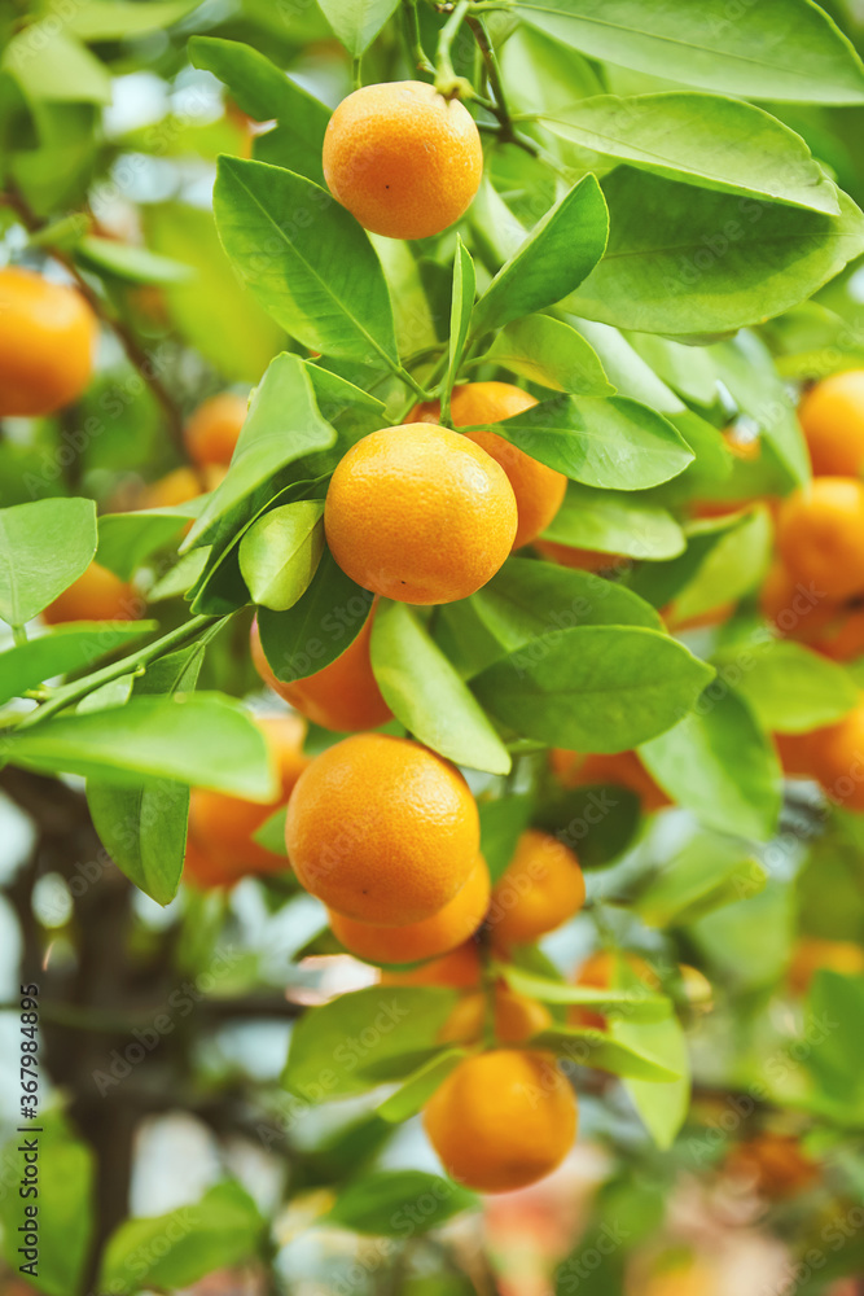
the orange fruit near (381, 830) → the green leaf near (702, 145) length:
15.9 cm
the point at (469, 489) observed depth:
31.4 cm
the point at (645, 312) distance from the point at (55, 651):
14.3 cm
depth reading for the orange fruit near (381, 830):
34.5 cm
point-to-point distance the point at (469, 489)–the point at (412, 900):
9.3 cm
